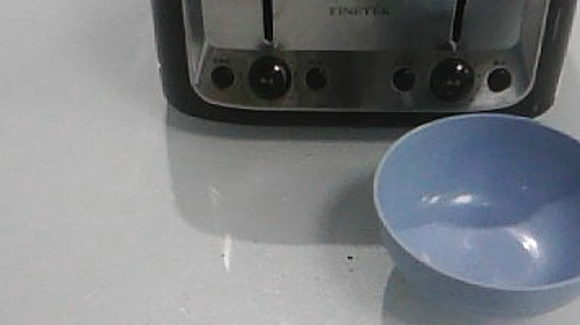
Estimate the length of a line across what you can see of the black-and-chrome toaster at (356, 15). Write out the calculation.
Actual size: about 25.0 cm
Edges: (155, 15), (571, 15)
Size in the image = 571 - 155 = 416 px
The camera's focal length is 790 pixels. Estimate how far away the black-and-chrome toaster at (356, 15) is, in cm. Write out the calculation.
Distance from the camera = focal length * actual size / size in the image = 790 * 25.0 / 416 = 47.5 cm
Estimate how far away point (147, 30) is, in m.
0.64
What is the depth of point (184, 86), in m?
0.52
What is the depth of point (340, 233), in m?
0.48
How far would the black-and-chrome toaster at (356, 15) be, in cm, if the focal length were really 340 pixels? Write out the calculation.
Distance from the camera = focal length * actual size / size in the image = 340 * 25.0 / 416 = 20.4 cm
